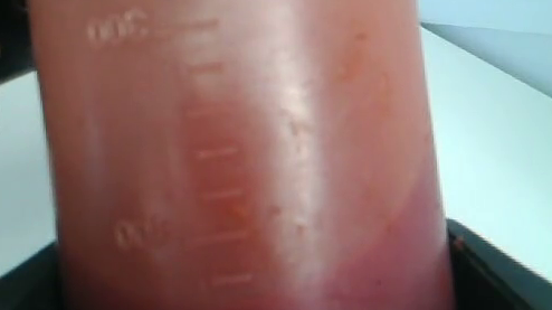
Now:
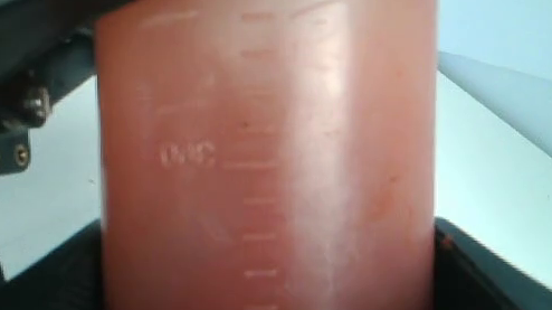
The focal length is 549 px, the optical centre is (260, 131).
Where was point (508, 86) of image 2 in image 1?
[534, 51]
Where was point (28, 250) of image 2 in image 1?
hidden
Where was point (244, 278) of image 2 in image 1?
moved
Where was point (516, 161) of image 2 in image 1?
out of view
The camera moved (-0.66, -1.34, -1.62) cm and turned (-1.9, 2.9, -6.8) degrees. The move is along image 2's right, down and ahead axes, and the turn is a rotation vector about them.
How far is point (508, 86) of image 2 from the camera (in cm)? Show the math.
Same point in image 1: (534, 51)
Lens distortion: small
With the camera's turn undone = (534, 51) rotated by (1.9, -2.9, 6.8) degrees = (510, 65)
Disparity in y = 65 - 86 = -21 px
Pixels from centre = 65 - 131 = -66 px
Depth = (focal length × move down - pixels from centre × move ahead) / disparity = (549 × (-1.34) - (-66) × (-1.62)) / (-21) = (-735.66 - 106.92) / (-21) = -842.58 / (-21) = 40.1 cm
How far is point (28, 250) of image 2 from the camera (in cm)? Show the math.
Same point in image 1: hidden, so can't triangulate
Depth ≈ 30.4 cm
